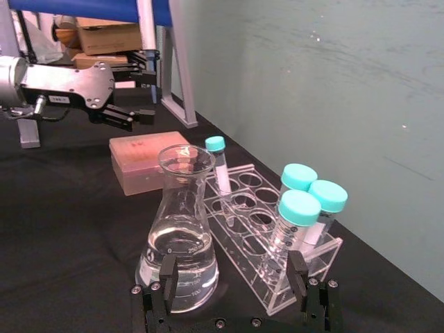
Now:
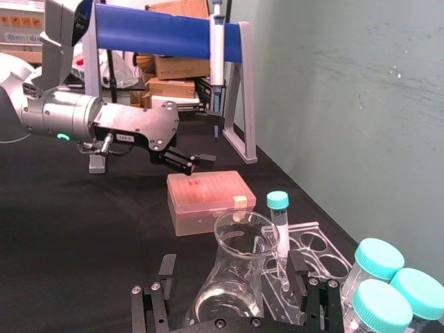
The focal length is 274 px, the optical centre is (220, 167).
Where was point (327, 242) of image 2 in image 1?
[261, 179]
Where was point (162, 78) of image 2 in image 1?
[90, 53]
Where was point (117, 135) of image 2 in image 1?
[50, 97]
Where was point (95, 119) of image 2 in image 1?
[22, 81]
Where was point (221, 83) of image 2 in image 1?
[154, 48]
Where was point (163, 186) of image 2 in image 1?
[105, 154]
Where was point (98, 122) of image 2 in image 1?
[26, 84]
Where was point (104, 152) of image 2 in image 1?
[38, 114]
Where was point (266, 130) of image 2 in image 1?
[205, 101]
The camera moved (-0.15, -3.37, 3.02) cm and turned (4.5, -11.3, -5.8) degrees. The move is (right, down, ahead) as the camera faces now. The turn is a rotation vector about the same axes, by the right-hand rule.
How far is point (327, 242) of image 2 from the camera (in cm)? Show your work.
Match in image 1: (261, 179)
Lens distortion: small
Corrected for the turn = (261, 179) rotated by (-4.5, 11.3, 5.8) degrees = (316, 209)
Shift in y = 209 − 242 = -33 px
Pixels from centre = 209 − 167 = 42 px
Depth = (focal length × move down − pixels from centre × move ahead) / shift = (274 × (-3.37) − 42 × 3.02) / (-33) = (-923.38 − 126.84) / (-33) = -1050.22 / (-33) = 31.8 cm
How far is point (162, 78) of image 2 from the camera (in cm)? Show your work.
Match in image 1: (90, 53)
Lens distortion: small
Corrected for the turn = (90, 53) rotated by (-4.5, 11.3, 5.8) degrees = (164, 75)
Shift in y = 75 − 78 = -3 px, too small to triangulate
Depth by eye ≈ 185.4 cm
